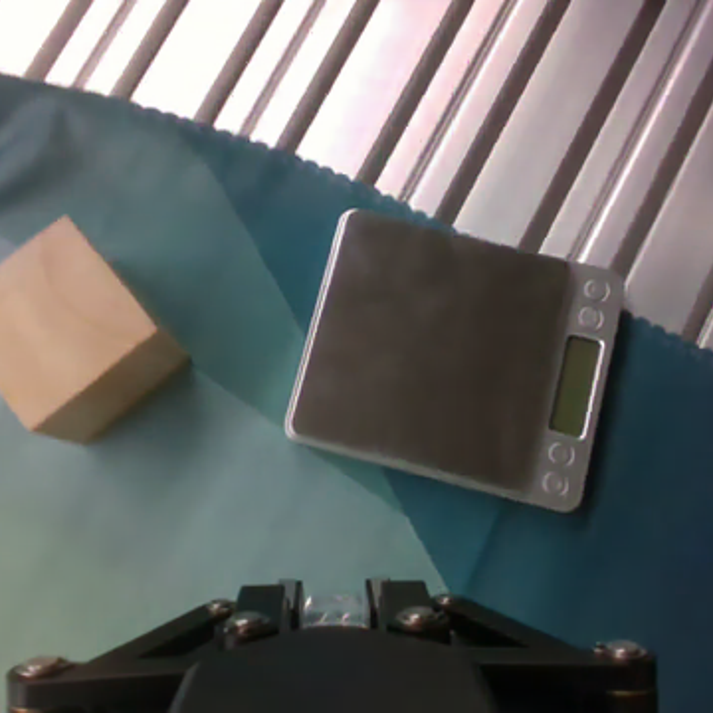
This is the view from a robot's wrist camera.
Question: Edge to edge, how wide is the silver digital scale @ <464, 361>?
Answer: 12.4 cm

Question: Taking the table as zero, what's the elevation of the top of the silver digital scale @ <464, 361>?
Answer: 1.8 cm

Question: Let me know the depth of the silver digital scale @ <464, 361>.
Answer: 37.3 cm

